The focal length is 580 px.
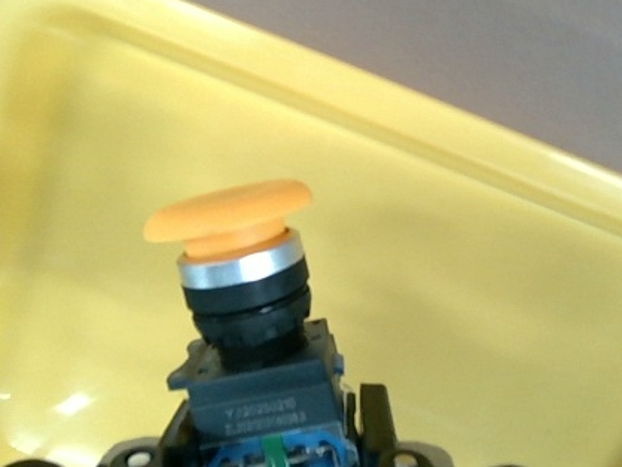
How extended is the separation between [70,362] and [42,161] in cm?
9.2

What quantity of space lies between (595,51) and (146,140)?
172 mm

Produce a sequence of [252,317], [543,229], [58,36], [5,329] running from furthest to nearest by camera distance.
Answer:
[5,329], [543,229], [58,36], [252,317]

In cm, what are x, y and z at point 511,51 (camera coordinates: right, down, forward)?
(7.3, -6.7, 20.5)

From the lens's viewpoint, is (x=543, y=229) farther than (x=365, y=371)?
No

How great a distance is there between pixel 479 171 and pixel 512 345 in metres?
0.081

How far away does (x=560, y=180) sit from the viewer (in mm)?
195

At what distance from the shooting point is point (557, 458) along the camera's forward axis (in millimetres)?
263

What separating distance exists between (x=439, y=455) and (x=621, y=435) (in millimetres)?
178

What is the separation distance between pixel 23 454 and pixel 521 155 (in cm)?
25.9

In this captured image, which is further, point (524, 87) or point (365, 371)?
point (365, 371)

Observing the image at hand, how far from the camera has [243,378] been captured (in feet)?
0.412

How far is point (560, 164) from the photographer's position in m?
0.192

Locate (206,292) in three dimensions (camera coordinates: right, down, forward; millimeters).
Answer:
(-22, 12, 125)

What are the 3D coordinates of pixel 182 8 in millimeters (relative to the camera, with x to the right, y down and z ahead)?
(-41, -72, 182)

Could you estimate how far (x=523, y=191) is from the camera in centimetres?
21.7

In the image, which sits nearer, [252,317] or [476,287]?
[252,317]

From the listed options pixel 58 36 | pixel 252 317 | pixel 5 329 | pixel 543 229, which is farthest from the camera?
pixel 5 329

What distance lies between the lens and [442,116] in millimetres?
188

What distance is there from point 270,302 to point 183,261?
21 mm

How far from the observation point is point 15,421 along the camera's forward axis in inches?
10.74

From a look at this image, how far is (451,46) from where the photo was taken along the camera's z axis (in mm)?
206

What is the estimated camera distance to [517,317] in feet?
0.789
